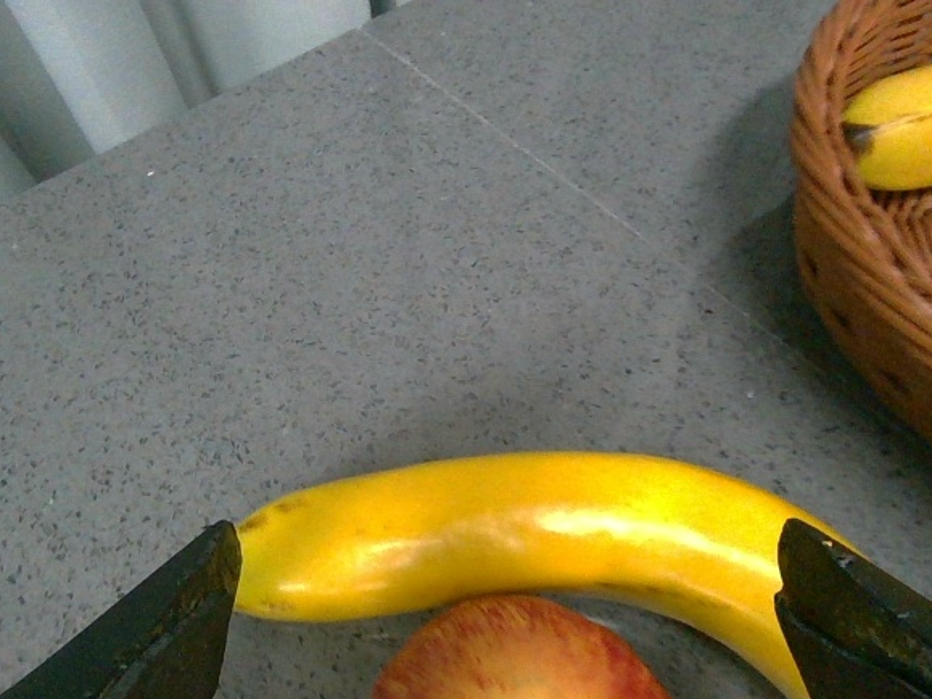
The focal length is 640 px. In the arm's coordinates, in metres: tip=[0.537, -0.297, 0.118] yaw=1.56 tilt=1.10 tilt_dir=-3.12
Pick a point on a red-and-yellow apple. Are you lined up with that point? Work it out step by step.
Red-and-yellow apple: pixel (509, 685)
Spot straight below the gripper: (489, 591)
Offset right in the picture ≈ 0.002 m
Offset up in the picture ≈ -0.020 m
Picture right, in the arm's axes = (cos(yaw), sin(yaw)) = (cos(1.56), sin(1.56)) = (0.011, 1.000)
Picture up, in the arm's axes = (-sin(yaw), cos(yaw)) = (-1.000, 0.011)
Move = offset right × picture right + offset up × picture up = 0.002 × (0.011, 1.000) + (-0.020) × (-1.000, 0.011) = (0.020, 0.002) m
Target = tip + move = (0.537, -0.297) + (0.020, 0.002) = (0.557, -0.295) m
Length of the move = √(0.020² + 0.002²) = 0.02010 m
Lined up (within 0.02 m)? 0.02010 ≥ 0.02, so no
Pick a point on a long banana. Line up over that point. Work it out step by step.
Long banana: pixel (670, 538)
Spot straight below the gripper: (489, 591)
Offset right in the picture ≈ 0.039 m
Offset up in the picture ≈ 0.011 m
Picture right, in the arm's axes = (cos(yaw), sin(yaw)) = (cos(1.56), sin(1.56)) = (0.011, 1.000)
Picture up, in the arm's axes = (-sin(yaw), cos(yaw)) = (-1.000, 0.011)
Move = offset right × picture right + offset up × picture up = 0.039 × (0.011, 1.000) + 0.011 × (-1.000, 0.011) = (-0.011, 0.039) m
Target = tip + move = (0.537, -0.297) + (-0.011, 0.039) = (0.526, -0.258) m
Length of the move = √((-0.011)² + 0.039²) = 0.041 m
Lined up to begin with (within 0.02 m)? 0.041 ≥ 0.02, so no
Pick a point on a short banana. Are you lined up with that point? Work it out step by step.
Short banana: pixel (899, 121)
Spot straight below the gripper: (489, 591)
Offset right in the picture ≈ 0.136 m
Offset up in the picture ≈ 0.149 m
Picture right, in the arm's axes = (cos(yaw), sin(yaw)) = (cos(1.56), sin(1.56)) = (0.011, 1.000)
Picture up, in the arm's axes = (-sin(yaw), cos(yaw)) = (-1.000, 0.011)
Move = offset right × picture right + offset up × picture up = 0.136 × (0.011, 1.000) + 0.149 × (-1.000, 0.011) = (-0.148, 0.138) m
Target = tip + move = (0.537, -0.297) + (-0.148, 0.138) = (0.389, -0.159) m
Length of the move = √((-0.148)² + 0.138²) = 0.202 m
Lined up (within 0.02 m)? 0.202 ≥ 0.02, so no
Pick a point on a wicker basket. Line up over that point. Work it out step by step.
Wicker basket: pixel (874, 250)
Spot straight below the gripper: (489, 591)
Offset right in the picture ≈ 0.098 m
Offset up in the picture ≈ 0.080 m
Picture right, in the arm's axes = (cos(yaw), sin(yaw)) = (cos(1.56), sin(1.56)) = (0.011, 1.000)
Picture up, in the arm's axes = (-sin(yaw), cos(yaw)) = (-1.000, 0.011)
Move = offset right × picture right + offset up × picture up = 0.098 × (0.011, 1.000) + 0.080 × (-1.000, 0.011) = (-0.079, 0.099) m
Target = tip + move = (0.537, -0.297) + (-0.079, 0.099) = (0.458, -0.198) m
Length of the move = √((-0.079)² + 0.099²) = 0.127 m
Lined up to begin with (within 0.02 m)? 0.127 ≥ 0.02, so no
